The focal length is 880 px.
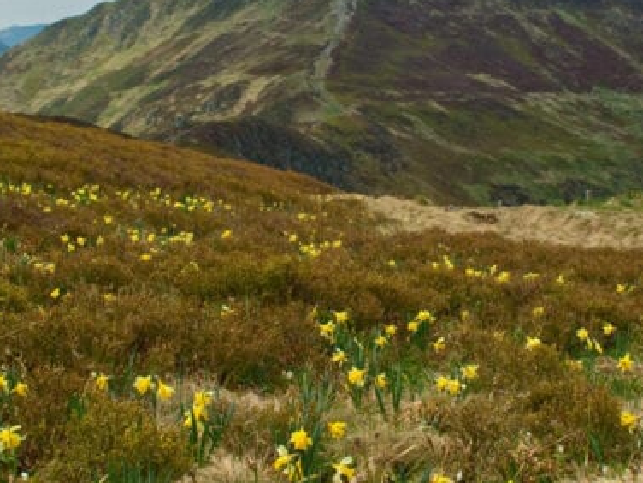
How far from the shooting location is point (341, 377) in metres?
7.93

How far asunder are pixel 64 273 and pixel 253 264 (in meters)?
2.21

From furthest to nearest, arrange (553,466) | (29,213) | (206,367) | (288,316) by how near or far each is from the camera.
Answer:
(29,213)
(288,316)
(206,367)
(553,466)

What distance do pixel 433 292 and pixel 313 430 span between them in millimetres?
6195

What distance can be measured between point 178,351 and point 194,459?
2.96 m

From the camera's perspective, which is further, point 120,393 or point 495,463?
point 120,393

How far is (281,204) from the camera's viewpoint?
26.3 metres

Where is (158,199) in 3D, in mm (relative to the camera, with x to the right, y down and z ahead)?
(-3819, -1066, 21328)

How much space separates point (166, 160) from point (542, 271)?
70.0ft

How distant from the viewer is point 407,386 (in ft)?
25.9

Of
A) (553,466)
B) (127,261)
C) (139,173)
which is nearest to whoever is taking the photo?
(553,466)

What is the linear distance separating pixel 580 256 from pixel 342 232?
4.97 meters

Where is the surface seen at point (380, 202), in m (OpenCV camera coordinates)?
(2.26, -1.48, 32.30)

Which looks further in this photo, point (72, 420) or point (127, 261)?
point (127, 261)

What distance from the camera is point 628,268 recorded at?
51.3ft

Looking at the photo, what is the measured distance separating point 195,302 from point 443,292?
3533 millimetres

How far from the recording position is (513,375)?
792 centimetres

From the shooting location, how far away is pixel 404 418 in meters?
6.27

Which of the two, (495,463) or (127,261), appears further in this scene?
(127,261)

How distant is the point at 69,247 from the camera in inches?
486

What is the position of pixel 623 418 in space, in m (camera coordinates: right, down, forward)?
(2.00, 1.15, 5.80)

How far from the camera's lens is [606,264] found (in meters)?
15.9

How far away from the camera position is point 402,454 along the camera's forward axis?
5566 millimetres
